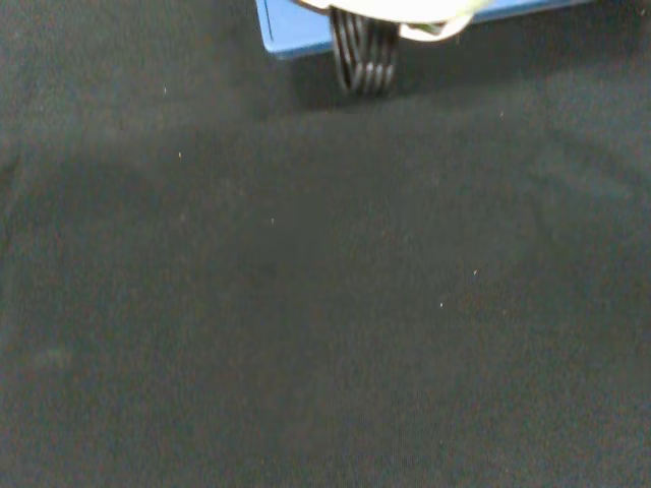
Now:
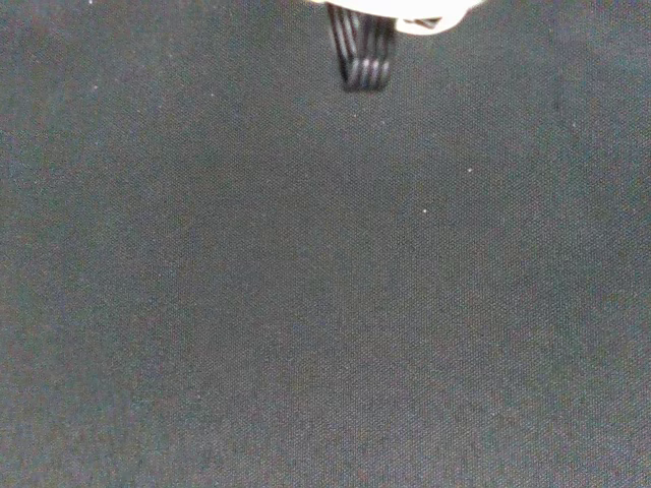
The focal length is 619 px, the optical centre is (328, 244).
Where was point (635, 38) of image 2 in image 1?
[596, 168]
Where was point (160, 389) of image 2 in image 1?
[229, 457]
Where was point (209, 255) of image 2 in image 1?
[268, 344]
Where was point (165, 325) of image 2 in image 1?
[233, 403]
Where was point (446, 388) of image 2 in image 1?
[465, 451]
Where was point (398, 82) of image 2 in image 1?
[414, 205]
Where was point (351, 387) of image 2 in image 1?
[387, 452]
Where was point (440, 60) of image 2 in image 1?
[446, 188]
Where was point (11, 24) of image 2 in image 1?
[115, 170]
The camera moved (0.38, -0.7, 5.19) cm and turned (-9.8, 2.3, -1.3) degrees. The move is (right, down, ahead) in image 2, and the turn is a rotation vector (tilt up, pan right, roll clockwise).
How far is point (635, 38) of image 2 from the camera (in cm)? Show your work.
Match in image 1: (596, 168)
Lens distortion: small
With the camera's turn undone = (596, 168) rotated by (9.8, -2.3, 1.3) degrees = (579, 65)
Disparity in x = 579 - 635 = -56 px
Pixels from centre = 579 - 328 = 251 px
Depth = (focal length * move right - pixels from centre * move ahead) / disparity = (619 * 0.38 - 251 * 5.19) / (-56) = (235.22 - 1302.69) / (-56) = -1067.47 / (-56) = 19.1 cm
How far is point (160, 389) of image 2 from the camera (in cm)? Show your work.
Match in image 1: (229, 457)
Lens distortion: small
With the camera's turn undone = (229, 457) rotated by (9.8, -2.3, 1.3) degrees = (205, 343)
Disparity in y = 343 - 389 = -46 px
Pixels from centre = 343 - 244 = 99 px
Depth = (focal length * move down - pixels from centre * move ahead) / disparity = (619 * (-0.7) - 99 * 5.19) / (-46) = (-433.3 - 513.81) / (-46) = -947.11 / (-46) = 20.6 cm
